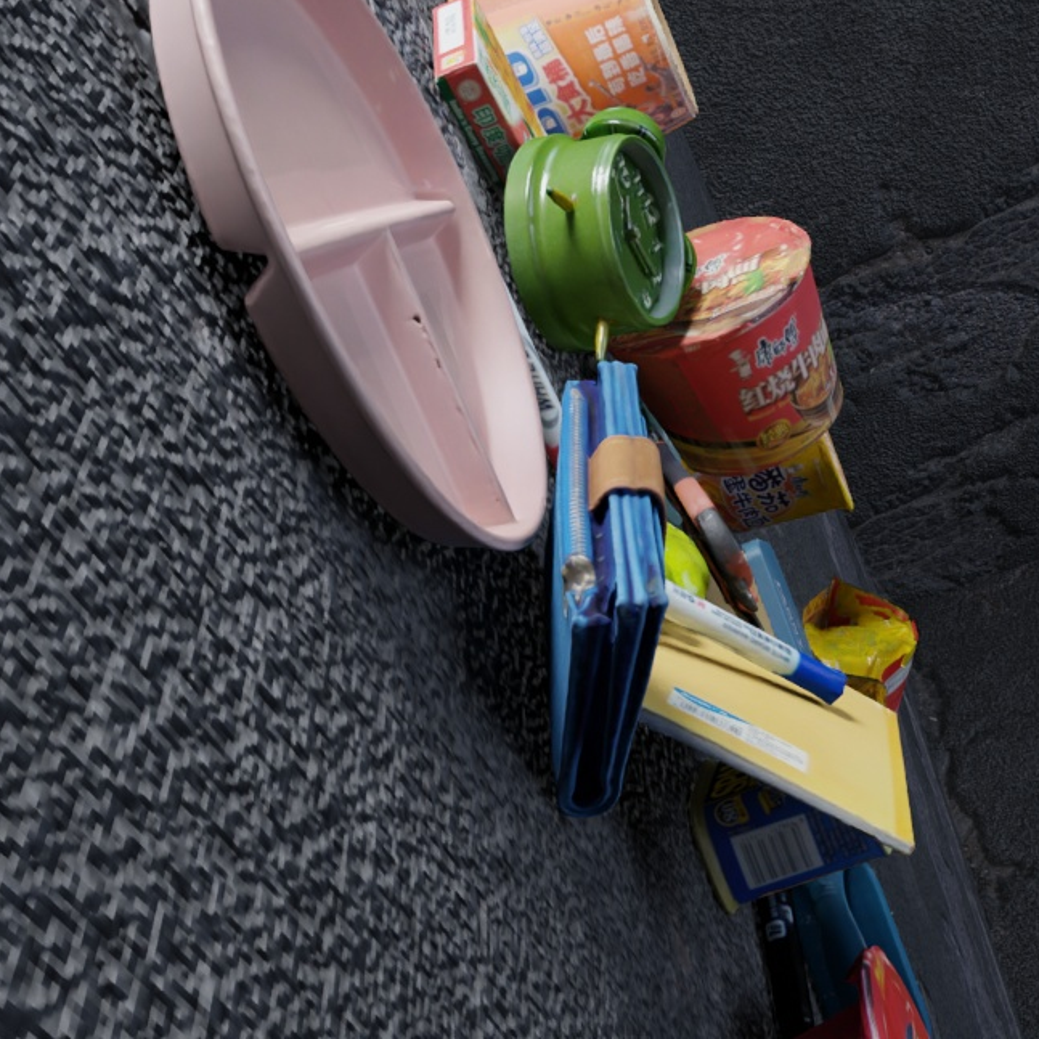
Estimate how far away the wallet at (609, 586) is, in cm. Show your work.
Edges: (606, 359), (606, 811)
Physical span parallel to the image plane ≈ 15.9 cm
Span in the image = 811 - 359 = 452 px
Focal length ≈ 1470 px
Distance = focal length · physical span / span in the image = 1470 · 15.9 / 452 = 51.7 cm
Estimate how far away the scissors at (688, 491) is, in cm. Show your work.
Edges: (598, 353), (762, 625)
Physical span parallel to the image plane ≈ 17.4 cm
Span in the image = √((762 - 598)² + (625 - 353)²) = 318 px
Distance = focal length · physical span / span in the image = 1470 · 17.4 / 318 = 80.4 cm
